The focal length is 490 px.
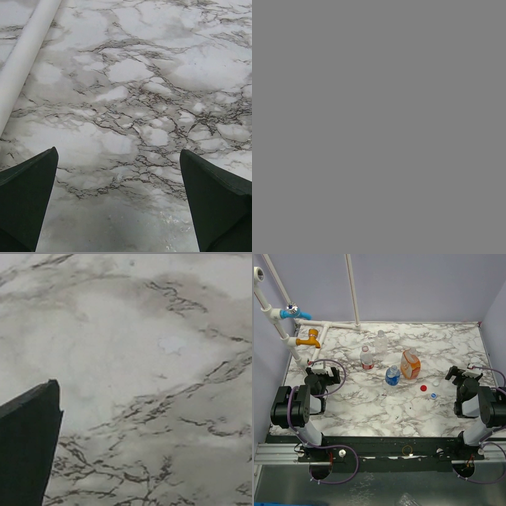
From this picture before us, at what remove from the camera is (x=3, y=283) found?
0.997 ft

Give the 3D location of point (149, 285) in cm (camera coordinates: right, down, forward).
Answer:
(1.4, -5.4, 27.4)

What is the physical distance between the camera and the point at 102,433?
0.237 meters

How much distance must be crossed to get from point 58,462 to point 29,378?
0.051 metres

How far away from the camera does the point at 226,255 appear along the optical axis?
0.888 feet

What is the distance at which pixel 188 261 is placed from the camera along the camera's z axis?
276 mm

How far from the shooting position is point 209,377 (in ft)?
0.773

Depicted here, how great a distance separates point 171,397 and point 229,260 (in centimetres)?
9.1

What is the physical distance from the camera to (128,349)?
256 millimetres

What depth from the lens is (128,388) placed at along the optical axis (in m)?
0.245

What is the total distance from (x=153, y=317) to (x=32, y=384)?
0.232 ft

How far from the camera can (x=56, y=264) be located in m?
0.301

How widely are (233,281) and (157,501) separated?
12.4cm

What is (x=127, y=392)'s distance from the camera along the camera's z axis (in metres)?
0.244

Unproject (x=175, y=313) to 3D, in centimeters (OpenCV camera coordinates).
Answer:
(2.7, -3.6, 26.0)

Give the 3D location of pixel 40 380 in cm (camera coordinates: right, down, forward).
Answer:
(-4.3, 0.0, 26.1)

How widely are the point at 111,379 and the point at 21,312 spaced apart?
0.075 m

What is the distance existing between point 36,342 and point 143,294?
0.208 feet
